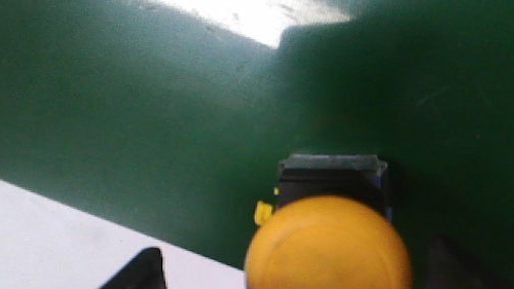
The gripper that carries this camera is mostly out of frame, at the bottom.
distance from fingertips to the yellow button @ (329,274)? No need to be exact. Tell me briefly.

About 0.02 m from the yellow button @ (329,274).

